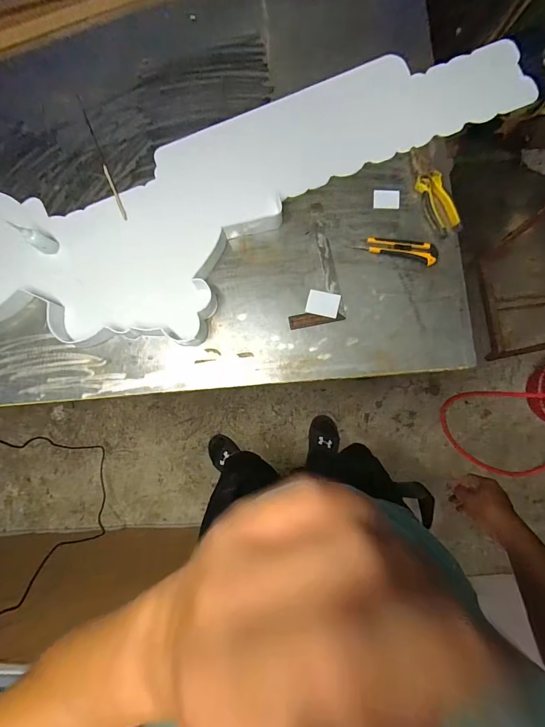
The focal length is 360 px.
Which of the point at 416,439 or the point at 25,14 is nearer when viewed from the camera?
the point at 25,14

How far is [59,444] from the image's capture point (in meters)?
1.493

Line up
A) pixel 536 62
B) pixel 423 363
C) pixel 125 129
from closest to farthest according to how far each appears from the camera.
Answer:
1. pixel 423 363
2. pixel 125 129
3. pixel 536 62

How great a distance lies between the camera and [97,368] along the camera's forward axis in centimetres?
74.6

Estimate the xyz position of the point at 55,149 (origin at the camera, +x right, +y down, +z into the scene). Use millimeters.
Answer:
(-495, -490, 818)

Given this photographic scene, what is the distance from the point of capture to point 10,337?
0.770 metres

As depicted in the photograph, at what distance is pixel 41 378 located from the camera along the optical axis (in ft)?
2.524

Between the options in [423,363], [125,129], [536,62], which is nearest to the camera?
[423,363]

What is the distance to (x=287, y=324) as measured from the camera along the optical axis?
0.730m

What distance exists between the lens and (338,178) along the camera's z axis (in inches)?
29.95

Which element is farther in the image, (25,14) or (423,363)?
(25,14)

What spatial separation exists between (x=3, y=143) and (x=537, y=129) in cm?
173.2

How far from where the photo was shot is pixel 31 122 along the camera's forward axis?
828 mm

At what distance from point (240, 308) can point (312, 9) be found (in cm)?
67.4

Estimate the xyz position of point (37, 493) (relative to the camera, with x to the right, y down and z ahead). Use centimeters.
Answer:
(-98.8, 54.9, 150.7)

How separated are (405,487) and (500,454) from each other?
1.174 metres

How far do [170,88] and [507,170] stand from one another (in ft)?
4.279

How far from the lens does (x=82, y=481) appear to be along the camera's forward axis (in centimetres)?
150.8

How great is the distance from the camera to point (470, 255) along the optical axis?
5.140 feet

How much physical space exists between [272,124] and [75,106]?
468 mm

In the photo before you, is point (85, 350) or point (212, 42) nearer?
point (85, 350)

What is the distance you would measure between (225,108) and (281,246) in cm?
35.4

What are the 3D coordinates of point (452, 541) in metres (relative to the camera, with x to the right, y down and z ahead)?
(0.694, 0.685, 1.380)
